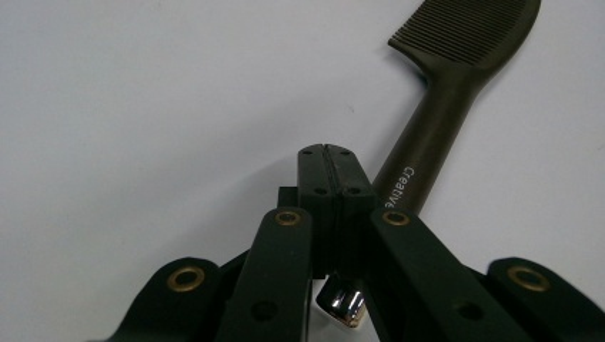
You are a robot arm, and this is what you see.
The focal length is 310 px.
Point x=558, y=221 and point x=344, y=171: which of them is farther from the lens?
point x=558, y=221

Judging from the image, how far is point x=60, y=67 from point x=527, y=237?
19.3 centimetres

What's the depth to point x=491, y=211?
11.6 centimetres

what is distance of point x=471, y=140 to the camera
12.7 centimetres

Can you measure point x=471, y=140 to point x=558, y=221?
4.4 centimetres

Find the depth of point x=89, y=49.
12.9 centimetres

